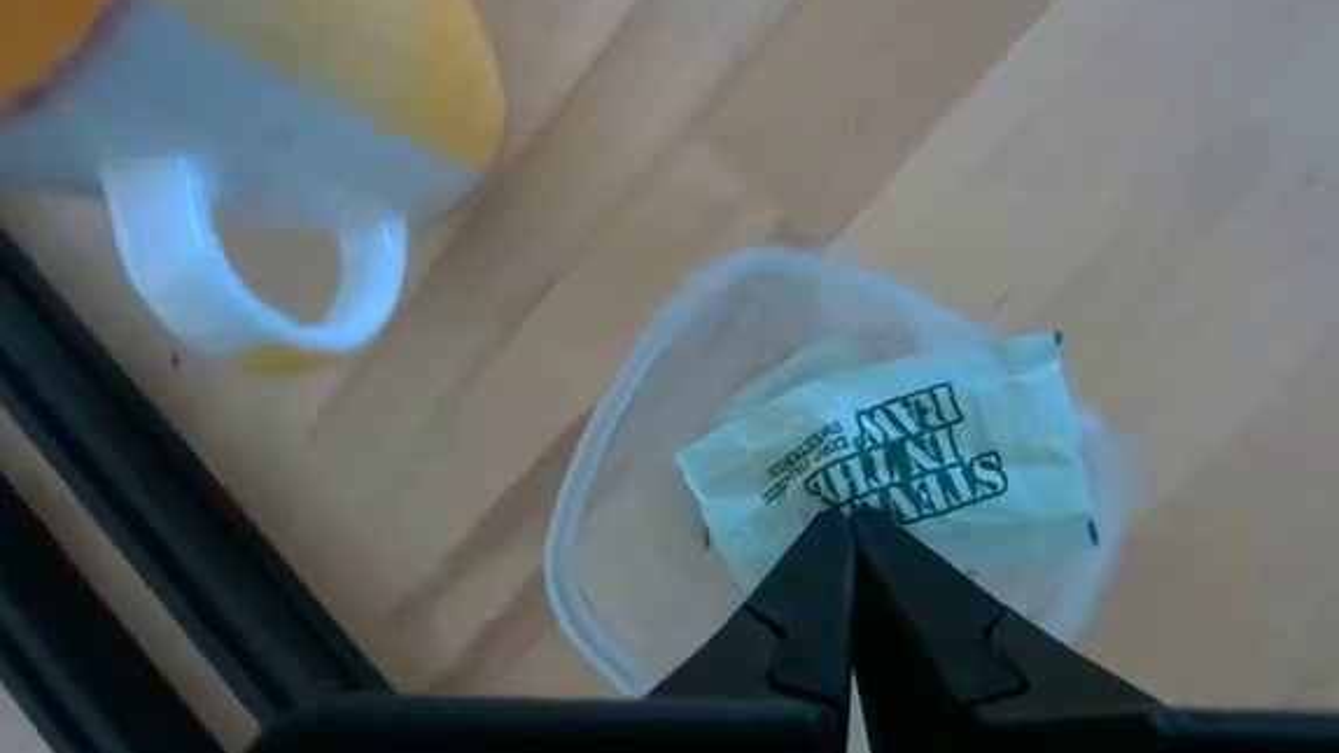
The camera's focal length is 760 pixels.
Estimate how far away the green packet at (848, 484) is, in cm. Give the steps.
Actual span ≈ 5.5 cm
Endpoints: (704, 513), (1079, 438)
Apparent span = √((1079 - 704)² + (513 - 438)²) = 382 px
Depth = focal length · actual span / apparent span = 760 · 5.5 / 382 = 10.9 cm
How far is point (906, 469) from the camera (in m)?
0.107
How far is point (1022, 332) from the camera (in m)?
0.172
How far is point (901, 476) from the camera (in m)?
0.107
